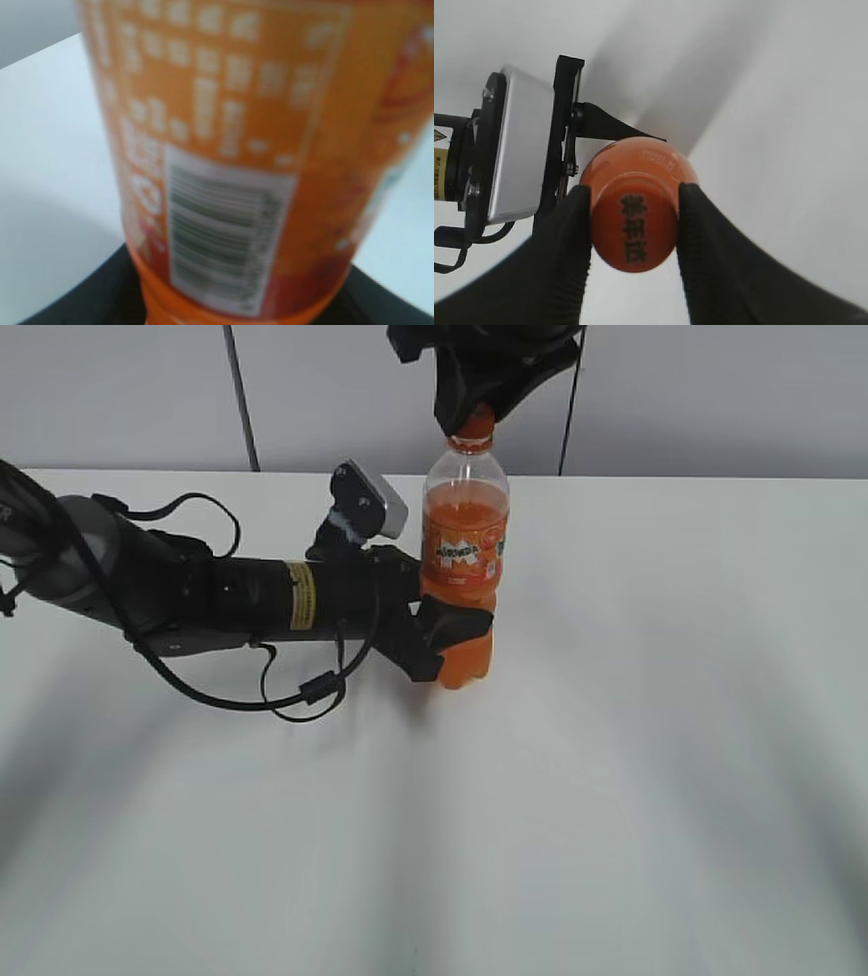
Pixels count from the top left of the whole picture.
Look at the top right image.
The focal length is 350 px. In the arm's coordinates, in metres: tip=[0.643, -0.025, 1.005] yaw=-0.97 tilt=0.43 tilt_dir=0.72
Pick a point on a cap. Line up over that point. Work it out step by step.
Cap: at (634, 221)
Where the gripper would land: (636, 213)
Gap right in the picture: about -0.001 m
Gap up in the picture: about -0.001 m
Picture right, in the arm's axes = (cos(yaw), sin(yaw)) = (cos(-0.97), sin(-0.97)) = (0.565, -0.825)
Picture up, in the arm's axes = (-sin(yaw), cos(yaw)) = (0.825, 0.565)
Move = gap right * picture right + gap up * picture up = -0.001 * (0.565, -0.825) + (-0.001) * (0.825, 0.565) = (-0.001, 0.000) m
Goal = tip + move = (0.643, -0.025) + (-0.001, 0.000) = (0.642, -0.025) m
Length of the move = sqrt((-0.001)^2 + 0.000^2) = 0.001 m
Lined up already (within 0.02 m)? 0.001 < 0.02, so yes
